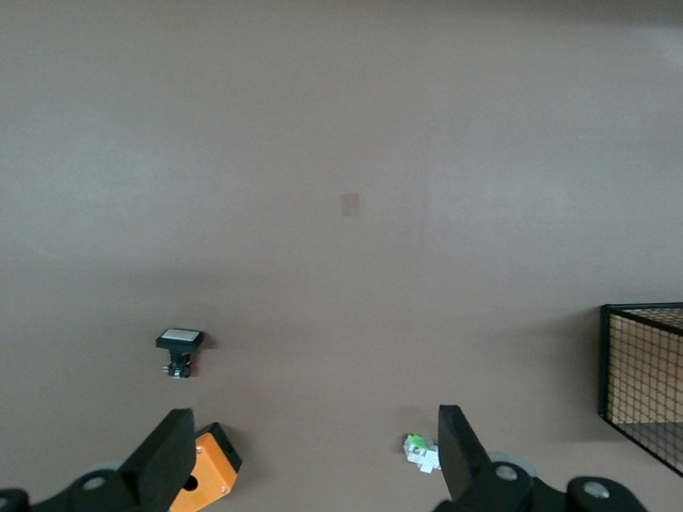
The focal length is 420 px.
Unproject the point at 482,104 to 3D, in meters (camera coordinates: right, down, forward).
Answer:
(0.176, -0.200, 0.525)

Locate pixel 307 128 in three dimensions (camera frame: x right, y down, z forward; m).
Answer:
(-0.047, -0.169, 0.527)

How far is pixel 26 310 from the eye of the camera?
54.6 centimetres

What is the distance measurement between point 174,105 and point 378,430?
506 millimetres

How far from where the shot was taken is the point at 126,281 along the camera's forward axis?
1.784 ft

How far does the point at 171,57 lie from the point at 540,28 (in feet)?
1.536

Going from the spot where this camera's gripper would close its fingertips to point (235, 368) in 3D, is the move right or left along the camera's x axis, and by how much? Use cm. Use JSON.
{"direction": "left", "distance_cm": 13.7}

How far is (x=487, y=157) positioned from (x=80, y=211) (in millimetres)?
533

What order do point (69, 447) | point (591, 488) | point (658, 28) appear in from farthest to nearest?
point (69, 447) → point (658, 28) → point (591, 488)

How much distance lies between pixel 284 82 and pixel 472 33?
0.245 m

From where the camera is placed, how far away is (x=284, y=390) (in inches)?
21.95

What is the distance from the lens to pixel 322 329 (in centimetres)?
55.0

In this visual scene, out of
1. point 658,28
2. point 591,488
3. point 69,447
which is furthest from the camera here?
point 69,447

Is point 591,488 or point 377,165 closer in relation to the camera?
point 591,488

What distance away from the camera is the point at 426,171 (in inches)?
20.96

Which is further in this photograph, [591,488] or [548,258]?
[548,258]

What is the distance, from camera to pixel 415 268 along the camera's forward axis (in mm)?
543

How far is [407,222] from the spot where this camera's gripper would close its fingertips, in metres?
0.401

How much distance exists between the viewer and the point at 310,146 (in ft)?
1.737

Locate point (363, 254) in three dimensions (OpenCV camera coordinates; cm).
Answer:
(2.4, -0.8, 54.2)

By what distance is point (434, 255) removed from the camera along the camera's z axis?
0.542 meters

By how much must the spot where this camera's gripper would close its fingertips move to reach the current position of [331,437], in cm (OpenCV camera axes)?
(-0.8, 18.0, 39.9)

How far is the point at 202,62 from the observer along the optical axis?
0.520 meters

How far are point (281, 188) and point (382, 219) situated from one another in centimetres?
13.7

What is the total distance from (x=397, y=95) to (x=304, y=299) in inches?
11.34

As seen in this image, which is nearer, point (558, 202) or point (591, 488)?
point (591, 488)

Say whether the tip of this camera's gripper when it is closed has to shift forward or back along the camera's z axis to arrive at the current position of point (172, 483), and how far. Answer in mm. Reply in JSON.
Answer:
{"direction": "back", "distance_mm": 34}
